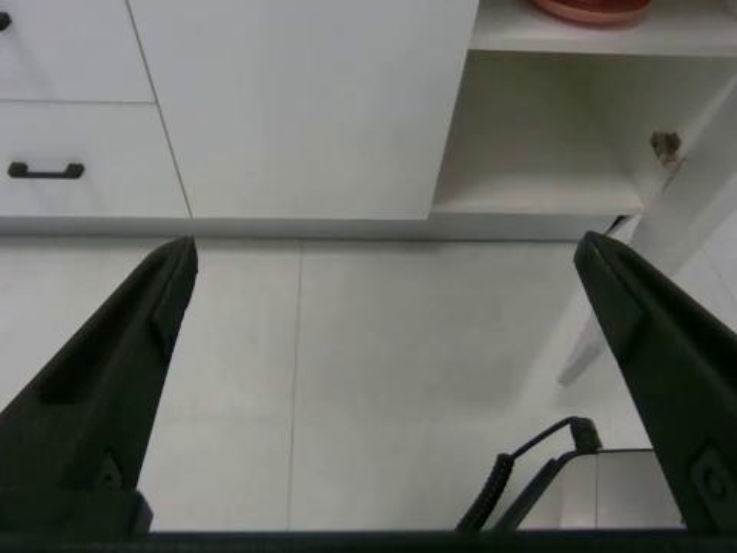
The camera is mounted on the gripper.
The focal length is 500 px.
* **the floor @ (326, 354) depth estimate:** 73.0 cm
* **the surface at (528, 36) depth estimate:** 56.9 cm
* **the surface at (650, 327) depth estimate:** 10.0 cm
